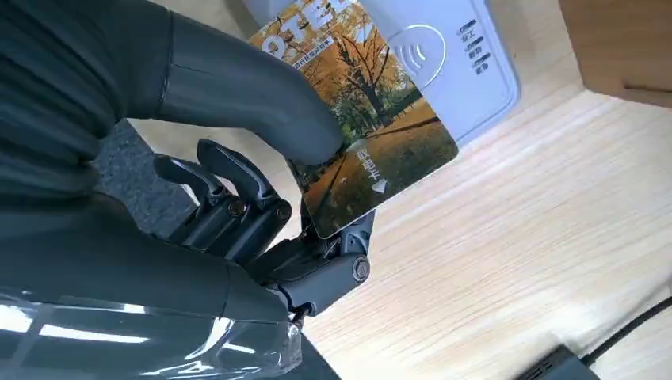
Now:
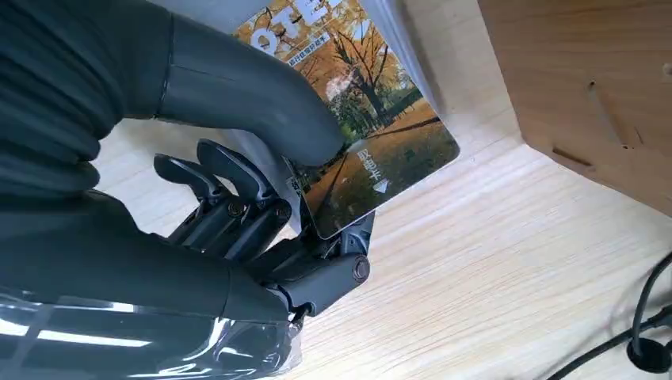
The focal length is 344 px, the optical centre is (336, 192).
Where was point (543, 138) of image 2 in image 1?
[611, 80]
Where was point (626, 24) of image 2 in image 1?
out of view
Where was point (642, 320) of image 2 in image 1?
out of view
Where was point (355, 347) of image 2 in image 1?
[419, 311]
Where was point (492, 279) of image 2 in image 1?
[553, 234]
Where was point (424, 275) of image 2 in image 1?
[486, 232]
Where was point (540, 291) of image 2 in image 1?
[601, 246]
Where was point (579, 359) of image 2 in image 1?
[643, 316]
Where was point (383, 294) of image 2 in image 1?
[447, 254]
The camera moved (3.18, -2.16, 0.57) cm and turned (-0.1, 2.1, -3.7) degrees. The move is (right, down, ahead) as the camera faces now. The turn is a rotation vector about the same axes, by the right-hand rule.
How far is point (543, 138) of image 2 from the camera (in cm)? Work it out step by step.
Same point in image 1: (611, 80)
Lens distortion: small
Without the rotation = (611, 80) rotated by (0.1, -2.1, 3.7) degrees = (597, 100)
Disparity in x = 597 − 543 = 54 px
Pixels from centre = 597 − 336 = 261 px
Depth = (focal length × move right − pixels from centre × move ahead) / disparity = (344 × 3.18 − 261 × 0.57) / 54 = (1093.92 − 148.77) / 54 = 945.15 / 54 = 17.5 cm
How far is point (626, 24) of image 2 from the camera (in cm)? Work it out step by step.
Same point in image 1: out of view, so can't triangulate
Depth by eye ≈ 9.2 cm
